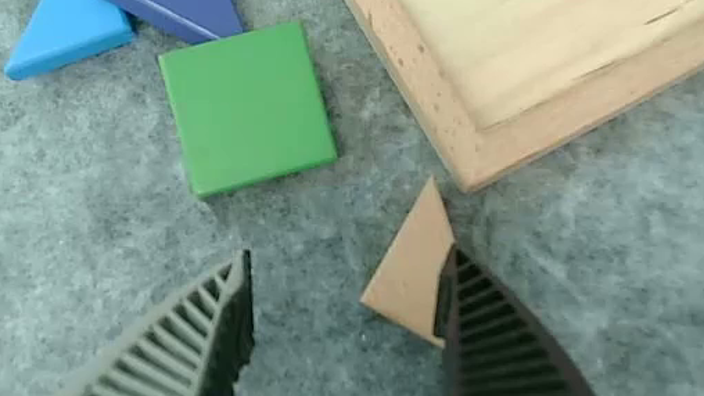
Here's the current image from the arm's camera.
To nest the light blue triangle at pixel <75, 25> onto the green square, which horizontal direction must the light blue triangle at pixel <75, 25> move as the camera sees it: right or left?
right
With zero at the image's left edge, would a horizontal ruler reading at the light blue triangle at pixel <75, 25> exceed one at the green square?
no
